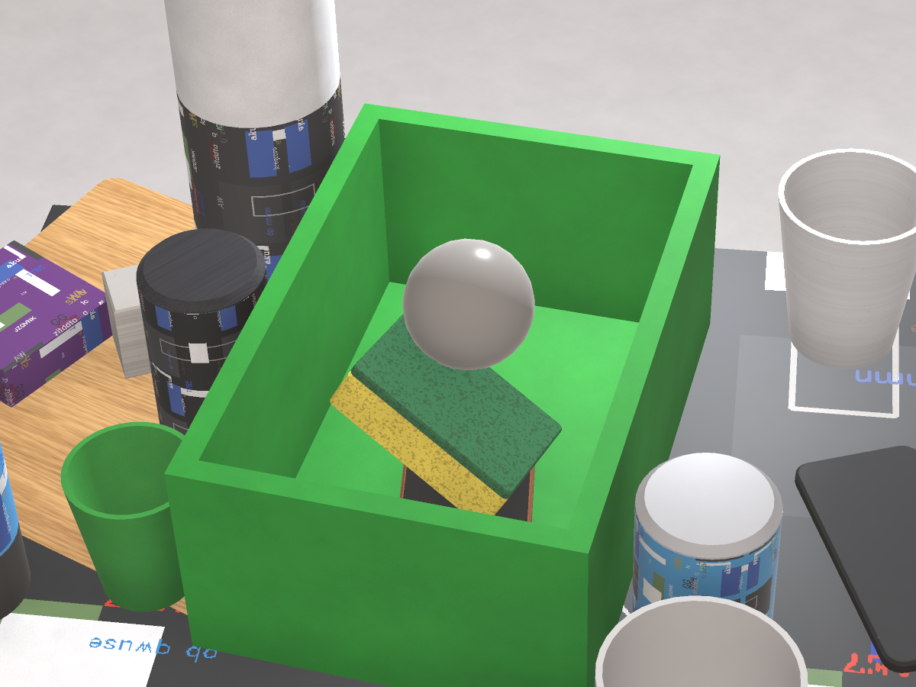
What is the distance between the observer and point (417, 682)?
3.522 feet

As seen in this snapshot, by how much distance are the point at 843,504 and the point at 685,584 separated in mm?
189

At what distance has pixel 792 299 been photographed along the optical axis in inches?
48.43

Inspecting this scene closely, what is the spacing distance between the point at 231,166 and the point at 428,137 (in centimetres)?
11.4

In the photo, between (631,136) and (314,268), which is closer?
(314,268)

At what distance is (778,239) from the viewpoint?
2627 millimetres

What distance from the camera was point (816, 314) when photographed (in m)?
1.218

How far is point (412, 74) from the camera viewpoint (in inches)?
114.29

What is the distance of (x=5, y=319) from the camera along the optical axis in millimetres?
1252

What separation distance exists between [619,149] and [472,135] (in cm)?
8.1

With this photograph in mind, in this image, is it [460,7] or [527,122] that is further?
[460,7]

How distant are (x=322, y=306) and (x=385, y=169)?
0.108 m

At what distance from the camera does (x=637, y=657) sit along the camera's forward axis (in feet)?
3.247

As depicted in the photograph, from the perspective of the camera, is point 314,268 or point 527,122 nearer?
point 314,268

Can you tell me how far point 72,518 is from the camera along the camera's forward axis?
1.173 metres

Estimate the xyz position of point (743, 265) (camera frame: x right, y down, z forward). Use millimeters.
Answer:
(168, -46, 1312)

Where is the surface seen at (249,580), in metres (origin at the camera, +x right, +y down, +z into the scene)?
(-0.099, 0.112, 1.059)

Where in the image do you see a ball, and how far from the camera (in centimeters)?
(469, 304), 109.8 centimeters
